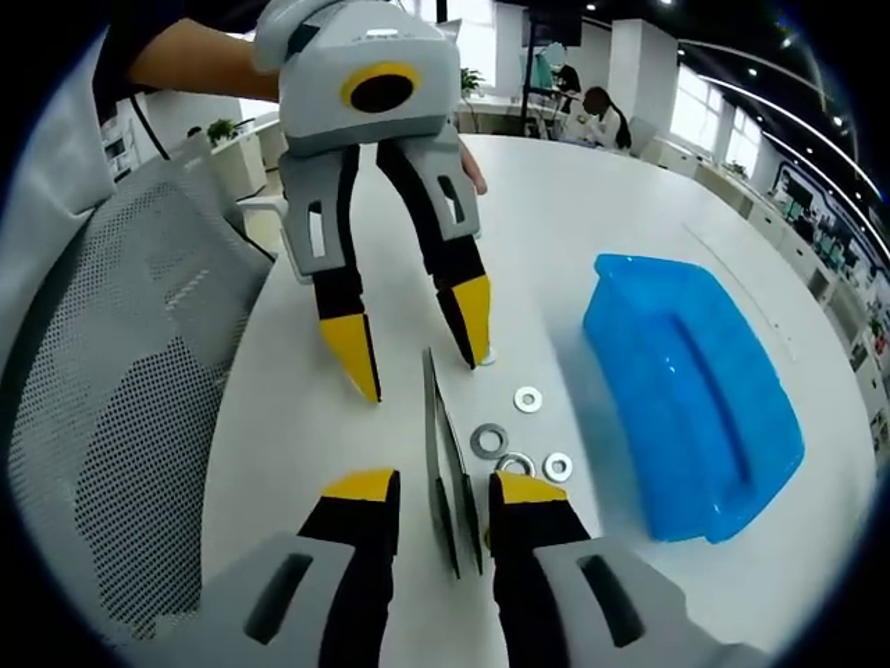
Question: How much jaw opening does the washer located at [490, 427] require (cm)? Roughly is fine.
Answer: Probably around 2 cm.

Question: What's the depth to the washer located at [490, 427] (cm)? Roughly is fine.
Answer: Its depth is about 14 cm.

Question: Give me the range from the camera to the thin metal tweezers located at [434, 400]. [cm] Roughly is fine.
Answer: I'd say 15 cm.

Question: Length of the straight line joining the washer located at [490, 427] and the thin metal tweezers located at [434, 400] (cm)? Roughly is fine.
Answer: 3 cm

